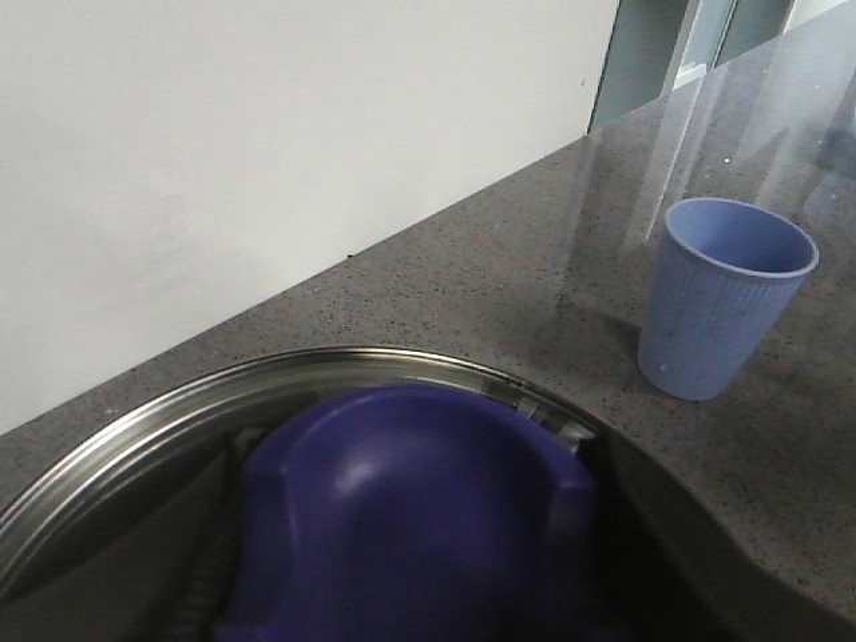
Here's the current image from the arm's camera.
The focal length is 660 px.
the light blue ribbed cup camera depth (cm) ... 35
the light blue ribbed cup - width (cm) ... 7
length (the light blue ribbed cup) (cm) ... 12
